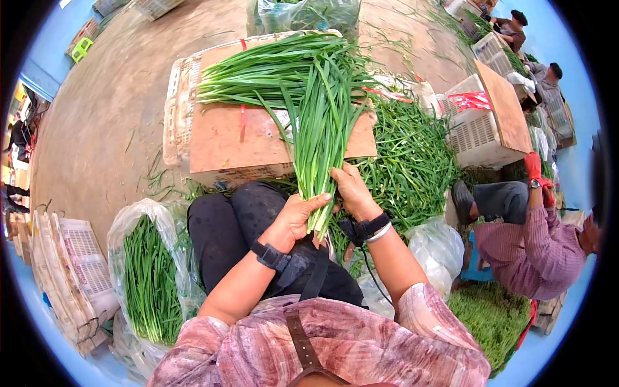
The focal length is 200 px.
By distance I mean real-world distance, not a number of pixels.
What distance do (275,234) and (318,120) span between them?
240 mm

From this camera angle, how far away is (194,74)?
1.498ft

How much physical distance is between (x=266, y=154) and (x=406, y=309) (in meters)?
0.401

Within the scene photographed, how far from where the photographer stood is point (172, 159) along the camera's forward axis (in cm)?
41.2

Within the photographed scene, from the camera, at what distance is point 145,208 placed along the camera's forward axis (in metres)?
0.466

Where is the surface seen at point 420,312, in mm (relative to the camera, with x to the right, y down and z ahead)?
(157, 176, 190)

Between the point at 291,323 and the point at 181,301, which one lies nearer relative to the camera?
the point at 291,323

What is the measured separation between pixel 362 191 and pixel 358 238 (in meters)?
0.106

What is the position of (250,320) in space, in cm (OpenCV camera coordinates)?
(-7.9, 19.9, 22.8)

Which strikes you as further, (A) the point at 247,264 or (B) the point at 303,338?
(A) the point at 247,264

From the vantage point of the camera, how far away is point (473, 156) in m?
0.715

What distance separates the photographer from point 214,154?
16.54 inches

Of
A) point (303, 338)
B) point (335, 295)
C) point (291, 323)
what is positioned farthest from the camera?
point (335, 295)

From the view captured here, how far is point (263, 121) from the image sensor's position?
0.440m

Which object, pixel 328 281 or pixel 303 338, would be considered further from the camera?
pixel 328 281

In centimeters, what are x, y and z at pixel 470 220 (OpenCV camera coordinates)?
(90.8, 20.7, 78.5)

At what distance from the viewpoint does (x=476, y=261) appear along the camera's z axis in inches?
29.42

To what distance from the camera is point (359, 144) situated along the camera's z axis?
1.456 feet

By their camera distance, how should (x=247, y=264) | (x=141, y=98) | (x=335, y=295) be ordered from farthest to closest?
(x=141, y=98) → (x=335, y=295) → (x=247, y=264)

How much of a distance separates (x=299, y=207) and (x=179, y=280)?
39.1 centimetres

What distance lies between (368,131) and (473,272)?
109.8 cm

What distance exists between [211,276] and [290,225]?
0.210 meters

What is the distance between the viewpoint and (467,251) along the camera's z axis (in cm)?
79.8
